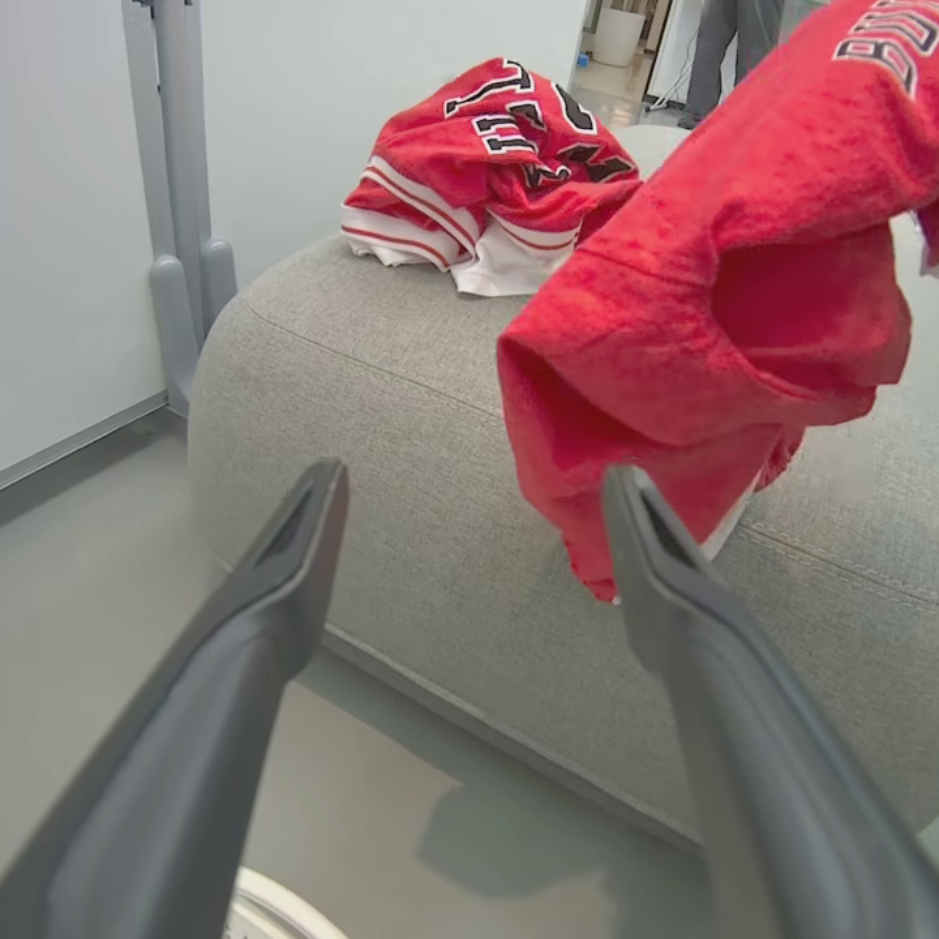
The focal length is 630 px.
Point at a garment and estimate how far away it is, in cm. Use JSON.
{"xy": [498, 178], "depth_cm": 38.6}
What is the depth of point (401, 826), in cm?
47.9
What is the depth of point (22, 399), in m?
0.589
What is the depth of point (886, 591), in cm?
31.2
